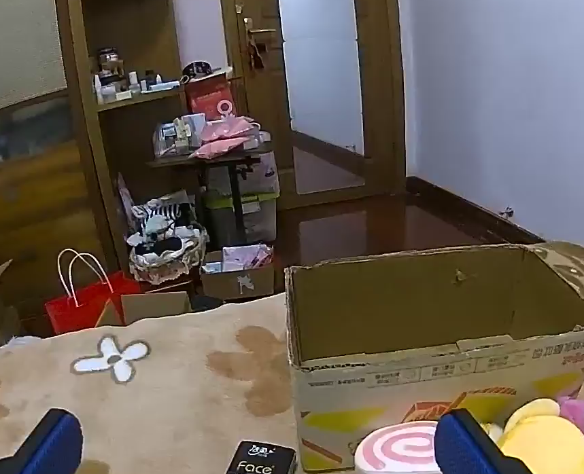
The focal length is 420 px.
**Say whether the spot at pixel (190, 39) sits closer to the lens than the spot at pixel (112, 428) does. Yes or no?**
No.

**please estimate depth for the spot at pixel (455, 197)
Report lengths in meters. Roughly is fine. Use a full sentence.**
The spot at pixel (455, 197) appears at a camera distance of 2.0m.

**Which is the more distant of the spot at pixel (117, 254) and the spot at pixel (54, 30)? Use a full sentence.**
Of the spot at pixel (117, 254) and the spot at pixel (54, 30), the one sitting further away is the spot at pixel (117, 254).

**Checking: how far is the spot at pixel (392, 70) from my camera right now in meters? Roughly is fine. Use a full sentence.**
From the lens, the spot at pixel (392, 70) is about 2.1m away.

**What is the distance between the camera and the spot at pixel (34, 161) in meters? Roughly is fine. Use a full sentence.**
The camera is separated from the spot at pixel (34, 161) by 1.2m.

